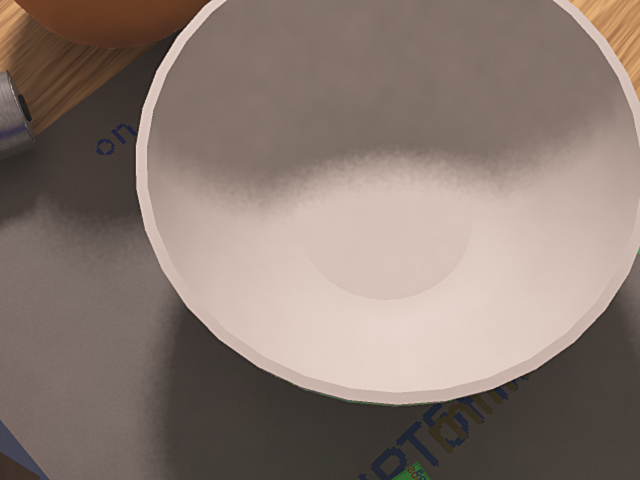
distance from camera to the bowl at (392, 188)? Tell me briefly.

The bowl at (392, 188) appears at a camera distance of 34 centimeters.

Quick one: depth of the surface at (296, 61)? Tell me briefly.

The depth of the surface at (296, 61) is 34 centimeters.

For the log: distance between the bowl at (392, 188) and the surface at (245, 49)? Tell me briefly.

The Euclidean distance from the bowl at (392, 188) to the surface at (245, 49) measures 6 centimeters.

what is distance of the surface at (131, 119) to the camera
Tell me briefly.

The surface at (131, 119) lies at roughly 35 centimeters from the camera.

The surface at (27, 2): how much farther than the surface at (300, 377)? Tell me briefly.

The front-to-back separation from the surface at (300, 377) back to the surface at (27, 2) is 5 centimeters.

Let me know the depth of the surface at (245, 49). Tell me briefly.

The surface at (245, 49) appears at a camera distance of 33 centimeters.

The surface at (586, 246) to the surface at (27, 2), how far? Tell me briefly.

The distance separating the surface at (586, 246) and the surface at (27, 2) is roughly 18 centimeters.

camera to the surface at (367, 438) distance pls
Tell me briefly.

From the viewpoint of this photo, the surface at (367, 438) is 32 centimeters away.

